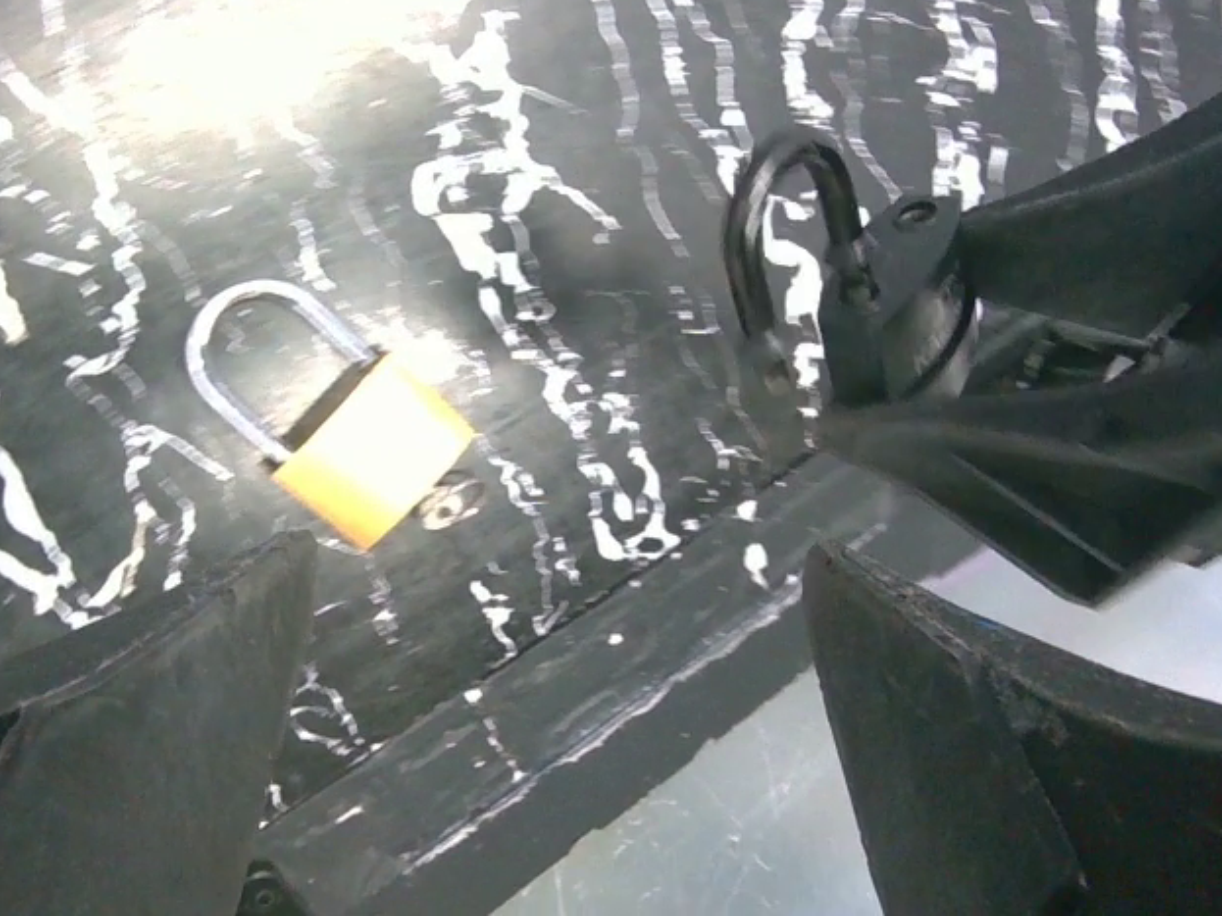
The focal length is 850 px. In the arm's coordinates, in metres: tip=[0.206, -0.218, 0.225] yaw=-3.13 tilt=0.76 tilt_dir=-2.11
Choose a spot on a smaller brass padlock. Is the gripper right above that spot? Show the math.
Smaller brass padlock: pixel (379, 436)
Spot straight below the gripper: (319, 379)
Offset right in the picture ≈ 0.019 m
Offset up in the picture ≈ -0.021 m
Picture right, in the arm's axes = (cos(yaw), sin(yaw)) = (cos(-3.13), sin(-3.13)) = (-1.000, -0.012)
Picture up, in the arm's axes = (-sin(yaw), cos(yaw)) = (0.012, -1.000)
Move = offset right × picture right + offset up × picture up = 0.019 × (-1.000, -0.012) + (-0.021) × (0.012, -1.000) = (-0.019, 0.021) m
Goal = tip + move = (0.206, -0.218) + (-0.019, 0.021) = (0.187, -0.197) m
Length of the move = √((-0.019)² + 0.021²) = 0.028 m
Lined up (within 0.02 m)? 0.028 ≥ 0.02, so no
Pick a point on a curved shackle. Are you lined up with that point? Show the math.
Curved shackle: pixel (263, 289)
Spot straight below the gripper: (319, 379)
Offset right in the picture ≈ -0.019 m
Offset up in the picture ≈ 0.036 m
Picture right, in the arm's axes = (cos(yaw), sin(yaw)) = (cos(-3.13), sin(-3.13)) = (-1.000, -0.012)
Picture up, in the arm's axes = (-sin(yaw), cos(yaw)) = (0.012, -1.000)
Move = offset right × picture right + offset up × picture up = -0.019 × (-1.000, -0.012) + 0.036 × (0.012, -1.000) = (0.019, -0.036) m
Goal = tip + move = (0.206, -0.218) + (0.019, -0.036) = (0.225, -0.254) m
Length of the move = √(0.019² + (-0.036)²) = 0.041 m
Lined up (within 0.02 m)? 0.041 ≥ 0.02, so no
